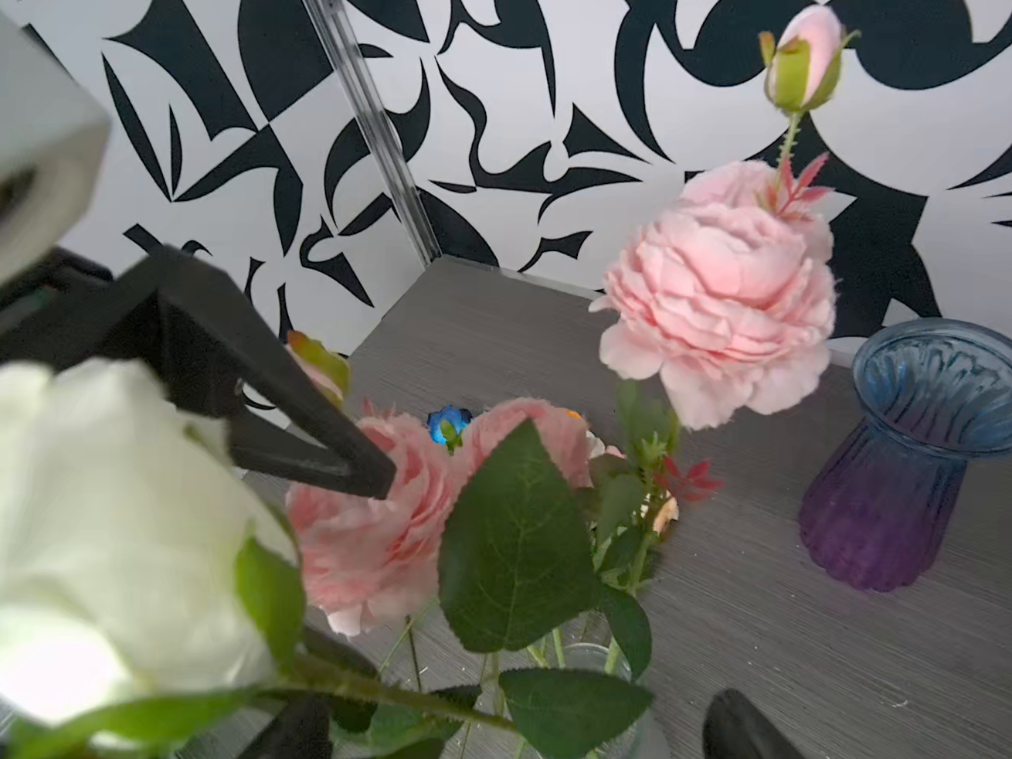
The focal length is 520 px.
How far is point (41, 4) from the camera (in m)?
0.508
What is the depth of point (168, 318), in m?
0.144
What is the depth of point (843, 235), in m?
0.541
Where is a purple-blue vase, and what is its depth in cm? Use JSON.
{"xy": [952, 389], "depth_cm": 34.7}
